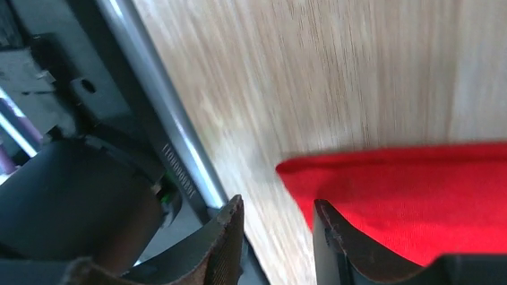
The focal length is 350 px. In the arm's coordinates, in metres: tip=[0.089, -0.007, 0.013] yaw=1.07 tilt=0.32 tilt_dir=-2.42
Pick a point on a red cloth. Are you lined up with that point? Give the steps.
Red cloth: pixel (428, 202)
Spot straight below the gripper: (286, 191)
Offset right in the image ≈ 0.057 m
Offset up in the image ≈ 0.014 m (measured parallel to the ground, though from here the point appears below the landing spot)
Image right, in the arm's axes = (cos(yaw), sin(yaw)) = (cos(1.07), sin(1.07)) = (0.480, 0.877)
Image up, in the arm's axes = (-sin(yaw), cos(yaw)) = (-0.877, 0.480)
Move = offset right * image right + offset up * image up = 0.057 * (0.480, 0.877) + 0.014 * (-0.877, 0.480) = (0.015, 0.057) m
New position = tip + move = (0.089, -0.007) + (0.015, 0.057) = (0.104, 0.050) m
Length of the move = sqrt(0.015^2 + 0.057^2) = 0.059 m
Lined up (within 0.02 m)? 0.059 >= 0.02, so no
